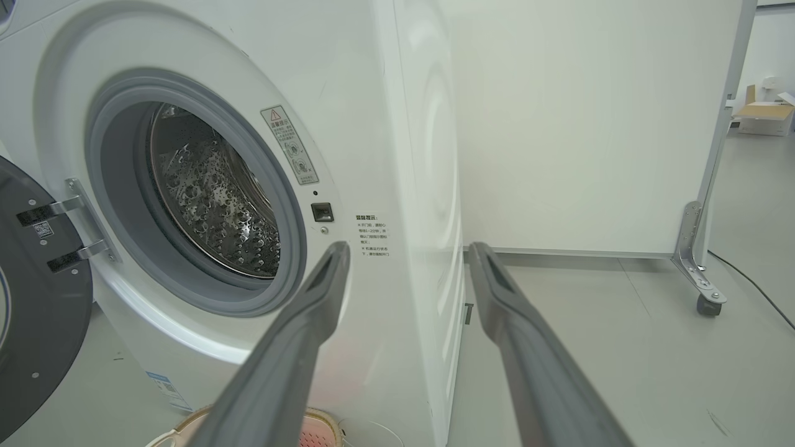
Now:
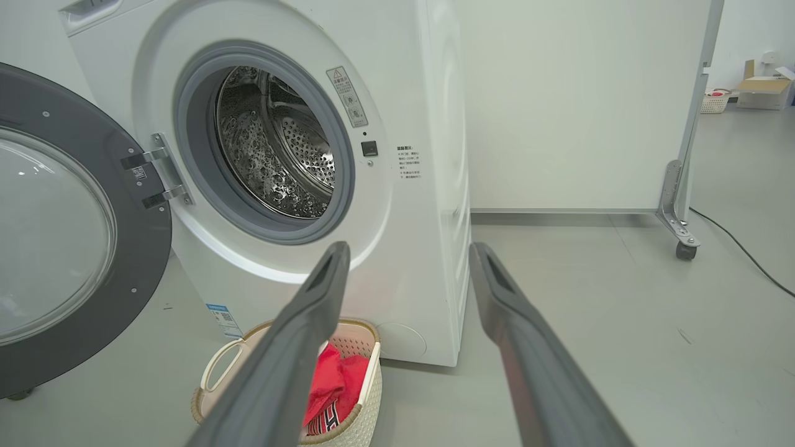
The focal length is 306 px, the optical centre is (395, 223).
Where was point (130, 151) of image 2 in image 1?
[31, 203]
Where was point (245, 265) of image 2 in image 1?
[183, 336]
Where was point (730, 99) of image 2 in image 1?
[732, 124]
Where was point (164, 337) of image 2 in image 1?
[107, 398]
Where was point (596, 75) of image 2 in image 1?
[606, 106]
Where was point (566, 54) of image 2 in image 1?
[572, 82]
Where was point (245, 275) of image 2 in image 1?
[182, 347]
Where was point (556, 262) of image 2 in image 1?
[561, 316]
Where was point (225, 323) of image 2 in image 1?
[168, 393]
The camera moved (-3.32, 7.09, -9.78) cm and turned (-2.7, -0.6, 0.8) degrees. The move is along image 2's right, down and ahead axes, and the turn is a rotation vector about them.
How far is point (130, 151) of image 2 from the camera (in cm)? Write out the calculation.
Match in image 1: (31, 203)
Lens distortion: too large to triangulate
Depth: about 43.3 cm
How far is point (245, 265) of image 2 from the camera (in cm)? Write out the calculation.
Match in image 1: (183, 336)
Lens distortion: small
With the camera's turn undone = (183, 336) rotated by (2.7, 0.6, -0.8) degrees = (193, 322)
Disparity in y = 322 - 265 = 57 px
Pixels from centre = 322 - 223 = 99 px
Depth = (focal length * move down - pixels from centre * move ahead) / disparity = (306 * 7.09 - 99 * (-9.78)) / 57 = (2169.54 - (-968.22)) / 57 = 3137.76 / 57 = 55.0 cm
